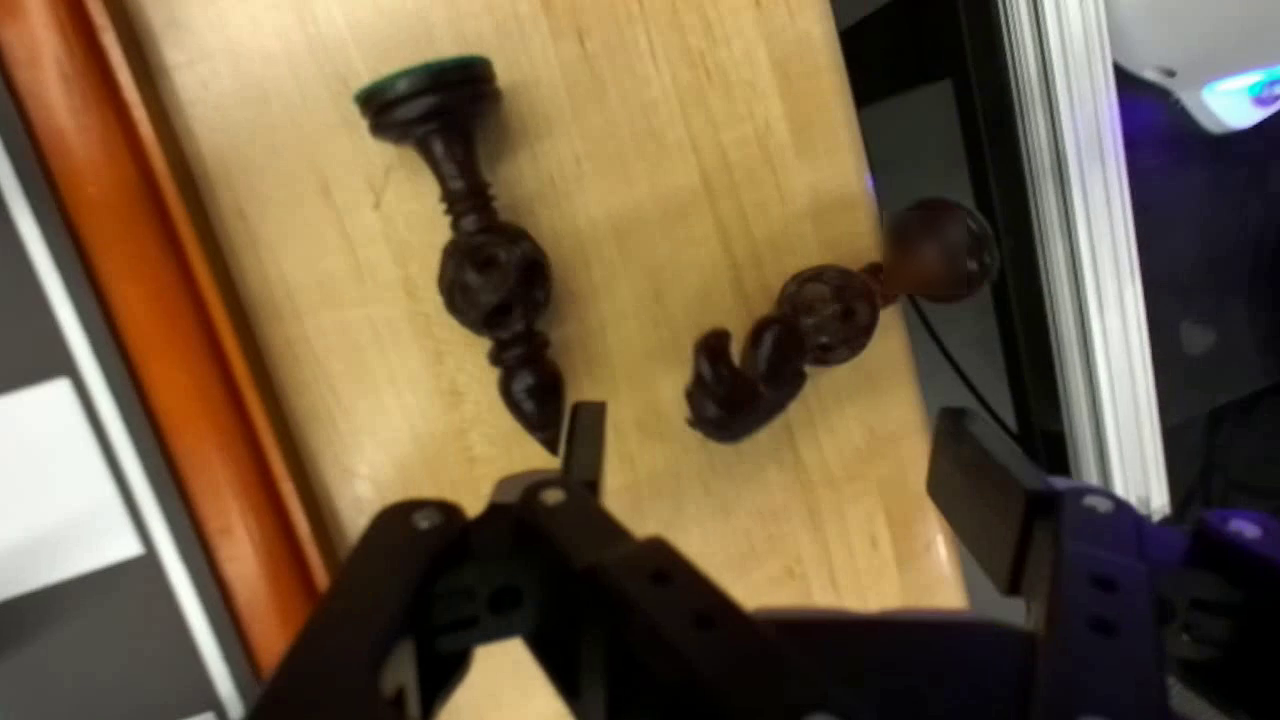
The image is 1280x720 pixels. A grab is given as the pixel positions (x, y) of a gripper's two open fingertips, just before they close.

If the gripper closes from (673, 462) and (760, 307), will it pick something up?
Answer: No

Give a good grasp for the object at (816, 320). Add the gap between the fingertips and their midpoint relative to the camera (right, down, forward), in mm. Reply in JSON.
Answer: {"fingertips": [[711, 272], [811, 417]], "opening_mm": 49, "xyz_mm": [32, -3, 194]}

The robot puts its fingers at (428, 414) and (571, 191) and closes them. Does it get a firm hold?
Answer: Yes

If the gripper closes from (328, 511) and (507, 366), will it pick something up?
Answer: No

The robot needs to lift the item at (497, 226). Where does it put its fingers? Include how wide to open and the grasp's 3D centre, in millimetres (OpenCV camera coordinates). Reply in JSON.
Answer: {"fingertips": [[392, 297], [584, 231]], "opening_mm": 48, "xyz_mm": [-36, -23, 176]}

